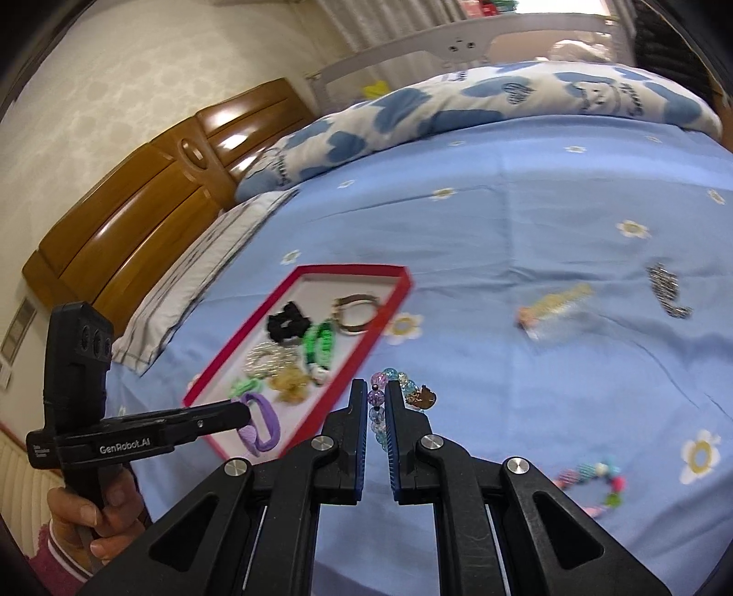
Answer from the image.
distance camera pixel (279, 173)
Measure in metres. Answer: approximately 0.920 m
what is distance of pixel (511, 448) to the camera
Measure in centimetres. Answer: approximately 16.9 cm
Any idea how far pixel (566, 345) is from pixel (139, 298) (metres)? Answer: approximately 1.184 m
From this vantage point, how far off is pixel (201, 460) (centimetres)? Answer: approximately 25.8 cm
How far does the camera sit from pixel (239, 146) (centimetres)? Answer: approximately 110.1 cm
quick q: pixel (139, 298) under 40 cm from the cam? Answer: no
